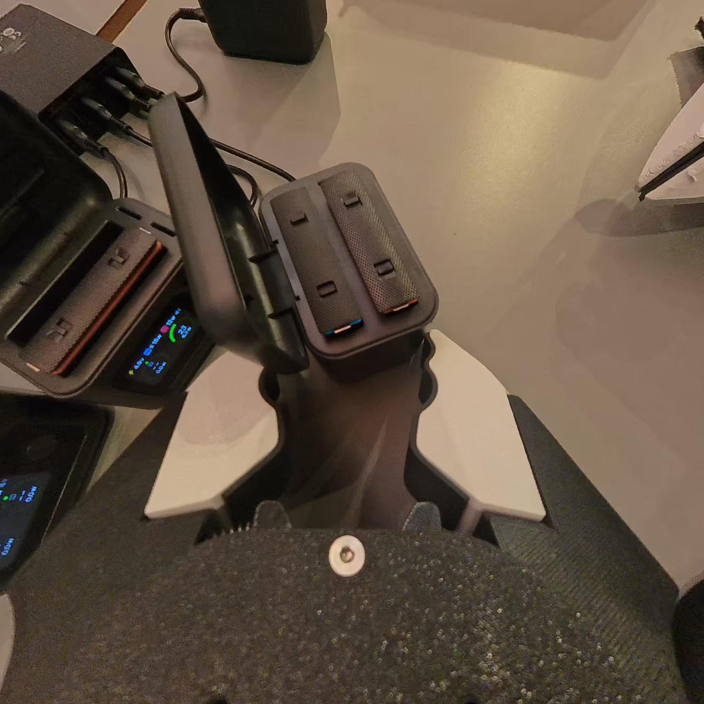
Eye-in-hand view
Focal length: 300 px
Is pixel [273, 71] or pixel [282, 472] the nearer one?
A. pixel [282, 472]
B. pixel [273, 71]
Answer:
A. pixel [282, 472]
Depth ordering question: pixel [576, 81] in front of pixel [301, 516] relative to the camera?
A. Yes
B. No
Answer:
B. No
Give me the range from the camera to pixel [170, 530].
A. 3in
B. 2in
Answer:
B. 2in
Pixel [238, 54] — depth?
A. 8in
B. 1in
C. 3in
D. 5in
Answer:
A. 8in
